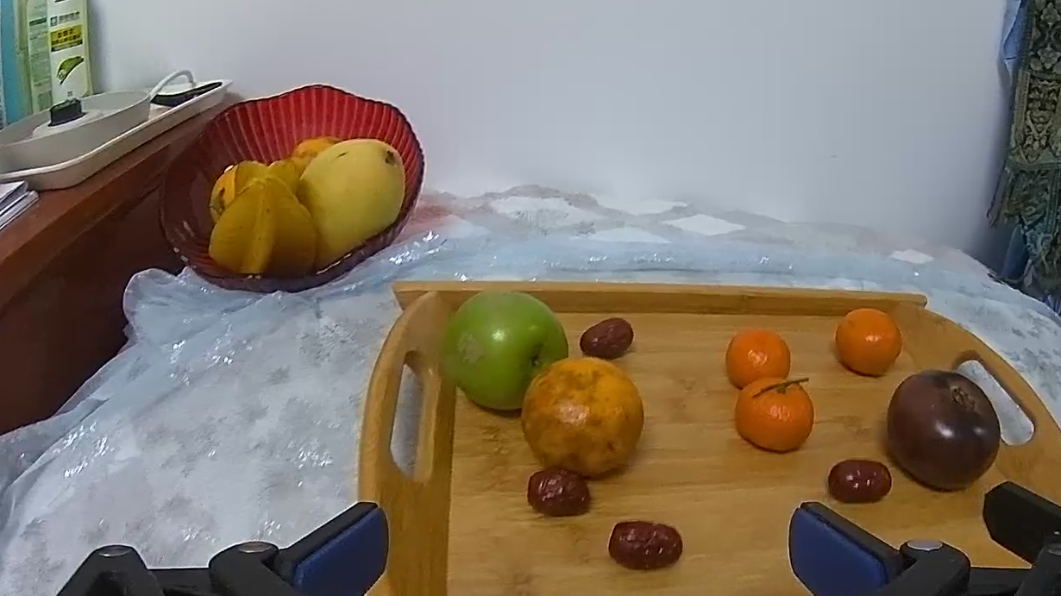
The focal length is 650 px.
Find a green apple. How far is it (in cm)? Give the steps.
Position in the image: (502, 348)
Edges: (460, 389), (541, 301)
Size in pixels = sqrt((541 - 460)^2 + (389 - 301)^2) = 120 px
Physical size ≈ 5.7 cm
Distance from the camera = focal length * physical size / size in pixels = 650 * 5.7 / 120 = 30.9 cm
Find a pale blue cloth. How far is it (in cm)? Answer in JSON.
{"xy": [191, 412], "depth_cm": 31.1}
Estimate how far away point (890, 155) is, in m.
0.699
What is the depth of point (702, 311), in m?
0.418
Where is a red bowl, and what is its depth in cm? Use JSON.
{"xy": [200, 197], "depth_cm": 43.5}
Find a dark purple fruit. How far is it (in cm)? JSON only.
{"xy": [944, 429], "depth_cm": 27.9}
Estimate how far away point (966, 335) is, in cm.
37.6
